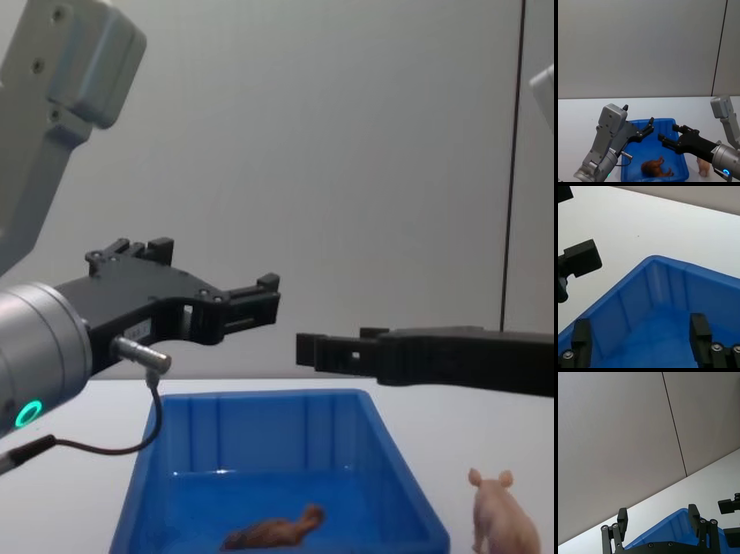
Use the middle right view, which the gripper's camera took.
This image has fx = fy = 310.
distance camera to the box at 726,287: 32.5cm.
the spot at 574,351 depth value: 15.6cm.
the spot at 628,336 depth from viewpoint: 37.6cm.
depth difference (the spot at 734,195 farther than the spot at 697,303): 16.9cm.
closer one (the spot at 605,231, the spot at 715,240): The spot at 715,240.
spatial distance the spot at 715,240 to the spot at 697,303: 17.1cm.
